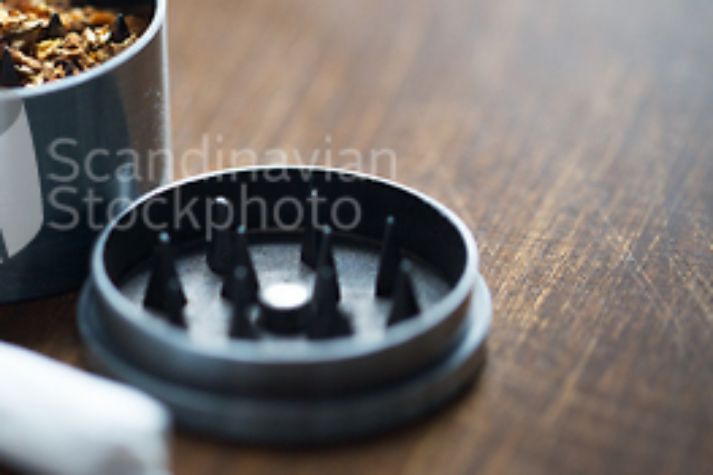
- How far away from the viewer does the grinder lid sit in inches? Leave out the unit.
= 9.8
